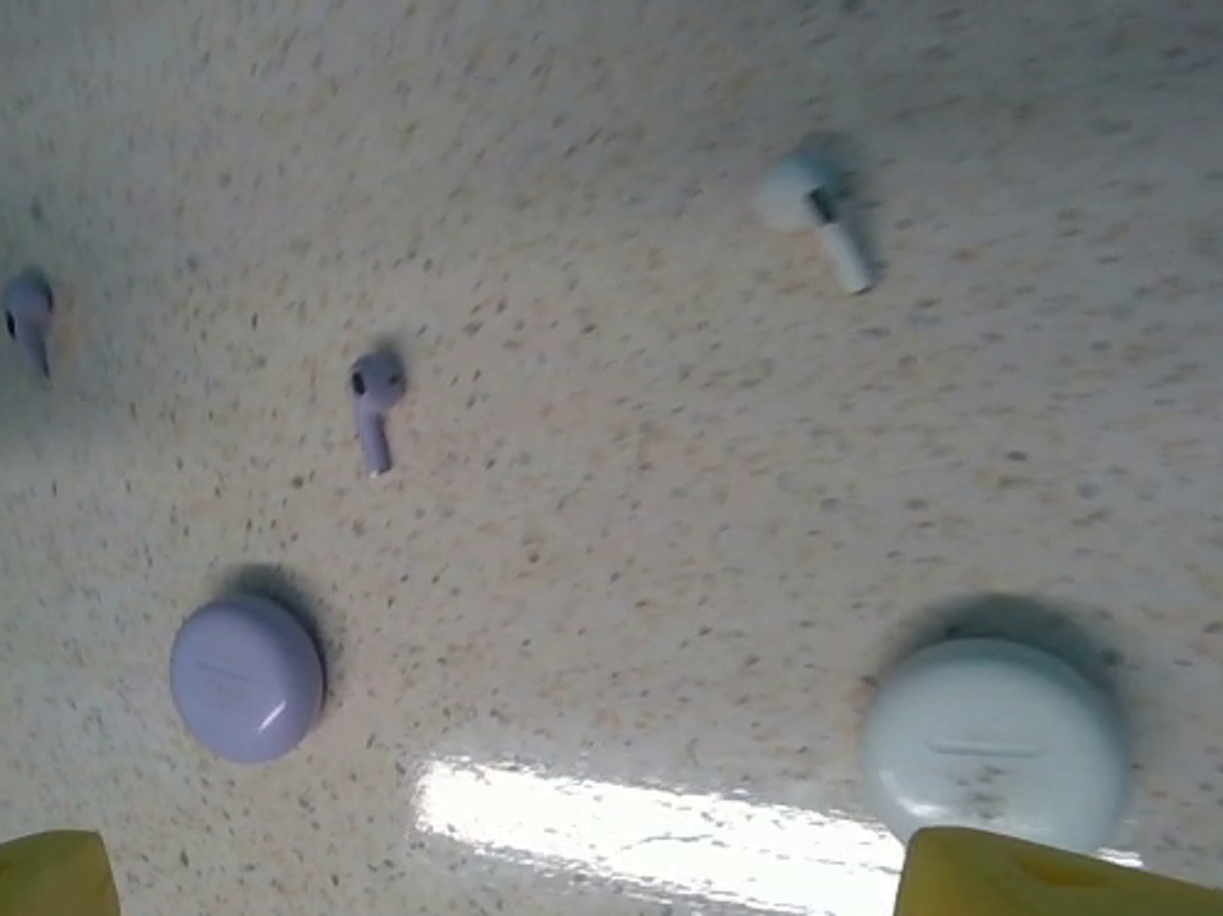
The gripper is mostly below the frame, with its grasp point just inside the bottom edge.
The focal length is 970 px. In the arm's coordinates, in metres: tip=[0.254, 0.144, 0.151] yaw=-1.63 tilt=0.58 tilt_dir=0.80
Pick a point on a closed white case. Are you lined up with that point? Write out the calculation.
Closed white case: pixel (995, 742)
Where the gripper would land: (780, 617)
Gap right in the image: about 0.045 m
Gap up in the image: about -0.017 m
Image right, in the arm's axes = (cos(yaw), sin(yaw)) = (cos(-1.63), sin(-1.63)) = (-0.059, -0.998)
Image up, in the arm's axes = (-sin(yaw), cos(yaw)) = (0.998, -0.059)
Move = gap right * image right + gap up * image up = 0.045 * (-0.059, -0.998) + (-0.017) * (0.998, -0.059) = (-0.020, -0.044) m
New position = tip + move = (0.254, 0.144) + (-0.020, -0.044) = (0.234, 0.100) m
Distance to move = sqrt((-0.020)^2 + (-0.044)^2) = 0.048 m
Lined up (within 0.02 m)? 0.048 >= 0.02, so no
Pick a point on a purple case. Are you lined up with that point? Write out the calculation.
Purple case: pixel (247, 678)
Where the gripper would land: (780, 617)
Gap right in the image: about -0.142 m
Gap up in the image: about -0.024 m
Image right, in the arm's axes = (cos(yaw), sin(yaw)) = (cos(-1.63), sin(-1.63)) = (-0.059, -0.998)
Image up, in the arm's axes = (-sin(yaw), cos(yaw)) = (0.998, -0.059)
Move = gap right * image right + gap up * image up = -0.142 * (-0.059, -0.998) + (-0.024) * (0.998, -0.059) = (-0.016, 0.143) m
New position = tip + move = (0.254, 0.144) + (-0.016, 0.143) = (0.238, 0.287) m
Distance to move = sqrt((-0.016)^2 + 0.143^2) = 0.144 m
Lined up (within 0.02 m)? 0.144 >= 0.02, so no
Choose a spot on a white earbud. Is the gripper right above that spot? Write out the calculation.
White earbud: pixel (813, 208)
Where the gripper would land: (780, 617)
Gap right in the image: about 0.009 m
Gap up in the image: about 0.088 m
Image right, in the arm's axes = (cos(yaw), sin(yaw)) = (cos(-1.63), sin(-1.63)) = (-0.059, -0.998)
Image up, in the arm's axes = (-sin(yaw), cos(yaw)) = (0.998, -0.059)
Move = gap right * image right + gap up * image up = 0.009 * (-0.059, -0.998) + 0.088 * (0.998, -0.059) = (0.087, -0.014) m
New position = tip + move = (0.254, 0.144) + (0.087, -0.014) = (0.341, 0.130) m
Distance to move = sqrt(0.087^2 + (-0.014)^2) = 0.088 m
Lined up (within 0.02 m)? 0.088 >= 0.02, so no
